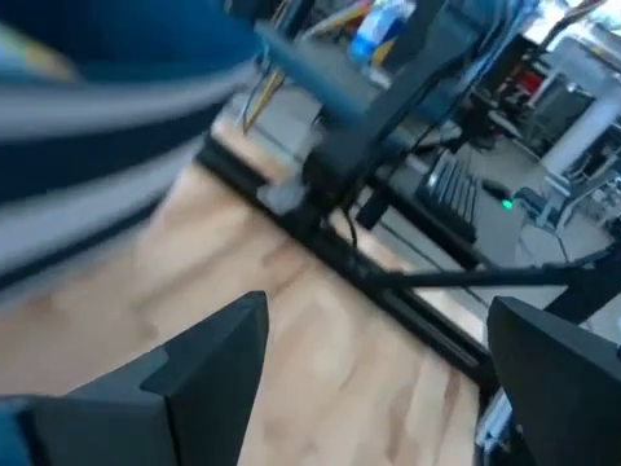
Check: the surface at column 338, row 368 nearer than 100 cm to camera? Yes
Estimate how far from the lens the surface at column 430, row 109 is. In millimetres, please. About 683 mm
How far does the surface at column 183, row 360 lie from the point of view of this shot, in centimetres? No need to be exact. About 7 cm
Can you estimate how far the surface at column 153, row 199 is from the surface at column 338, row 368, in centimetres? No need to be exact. About 28 cm
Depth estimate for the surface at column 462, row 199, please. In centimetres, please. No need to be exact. About 94 cm
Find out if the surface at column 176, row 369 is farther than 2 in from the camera Yes
